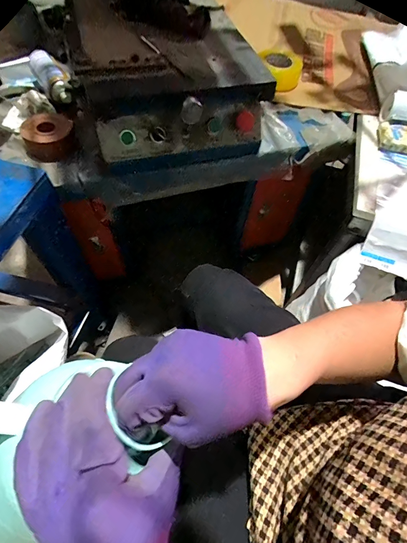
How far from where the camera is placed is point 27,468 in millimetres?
218

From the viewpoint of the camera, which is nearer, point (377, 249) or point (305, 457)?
point (305, 457)

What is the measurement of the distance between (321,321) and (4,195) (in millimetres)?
501

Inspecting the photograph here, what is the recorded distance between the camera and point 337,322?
1.024 ft

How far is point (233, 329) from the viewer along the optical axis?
1.761ft

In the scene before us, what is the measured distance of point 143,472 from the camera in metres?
0.232

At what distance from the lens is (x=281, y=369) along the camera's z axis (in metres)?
0.245

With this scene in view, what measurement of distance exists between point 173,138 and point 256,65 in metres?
0.206

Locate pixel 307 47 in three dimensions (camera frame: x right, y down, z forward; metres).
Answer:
(0.302, -0.650, 0.897)

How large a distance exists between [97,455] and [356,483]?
199mm

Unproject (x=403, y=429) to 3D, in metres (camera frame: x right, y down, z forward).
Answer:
(0.160, 0.127, 0.248)

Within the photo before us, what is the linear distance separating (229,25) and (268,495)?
2.732 feet

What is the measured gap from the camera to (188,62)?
22.17 inches

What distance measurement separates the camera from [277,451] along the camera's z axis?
1.251 feet

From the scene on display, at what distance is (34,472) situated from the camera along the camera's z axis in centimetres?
21.7

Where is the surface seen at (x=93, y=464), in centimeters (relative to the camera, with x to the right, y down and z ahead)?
(-6.6, 11.6, 18.5)

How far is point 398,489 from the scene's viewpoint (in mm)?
215

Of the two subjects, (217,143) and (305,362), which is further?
(217,143)

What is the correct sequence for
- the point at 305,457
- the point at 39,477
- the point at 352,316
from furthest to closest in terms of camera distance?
1. the point at 305,457
2. the point at 352,316
3. the point at 39,477

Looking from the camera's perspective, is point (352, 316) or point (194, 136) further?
point (194, 136)

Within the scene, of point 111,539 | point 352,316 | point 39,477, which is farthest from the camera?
point 352,316

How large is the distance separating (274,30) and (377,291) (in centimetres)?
85.2

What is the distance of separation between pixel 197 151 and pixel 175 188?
10.0 centimetres
